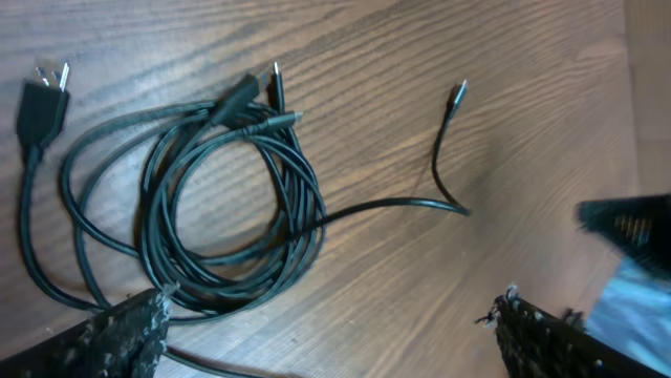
Relative move from jaws to the plug seen at (45, 98), in m? Roughly is fine. Leave out the unit. Positive means right and up and forward. [-0.14, 0.04, 0.09]
